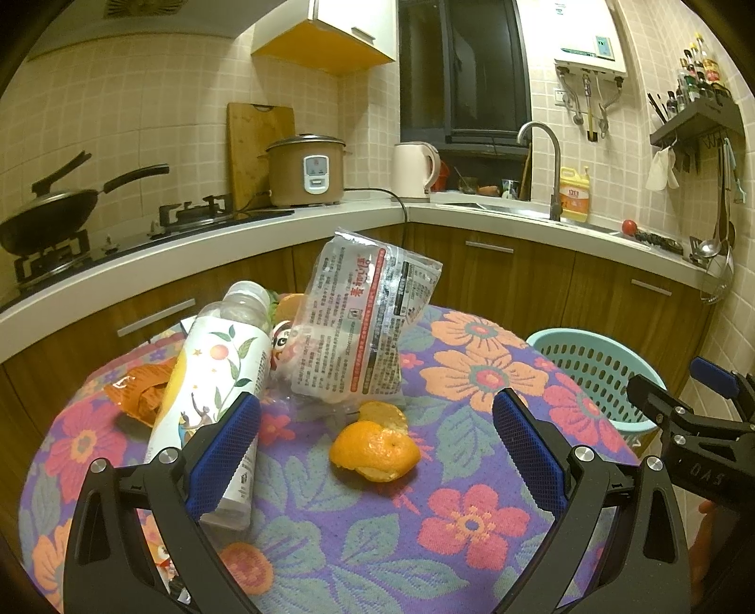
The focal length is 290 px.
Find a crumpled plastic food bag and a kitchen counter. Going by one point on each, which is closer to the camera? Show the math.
Crumpled plastic food bag: at (363, 326), depth ≈ 18.8 cm
Kitchen counter: at (472, 212), depth ≈ 76.6 cm
Compare the depths: 18.8 < 76.6
Closer to the camera: crumpled plastic food bag
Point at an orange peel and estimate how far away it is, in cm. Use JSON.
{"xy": [374, 448], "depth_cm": 16.2}
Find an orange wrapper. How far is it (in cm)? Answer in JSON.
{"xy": [136, 388], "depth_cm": 18.5}
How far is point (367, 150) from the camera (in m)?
1.212
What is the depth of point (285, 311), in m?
0.273
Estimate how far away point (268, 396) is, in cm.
23.9
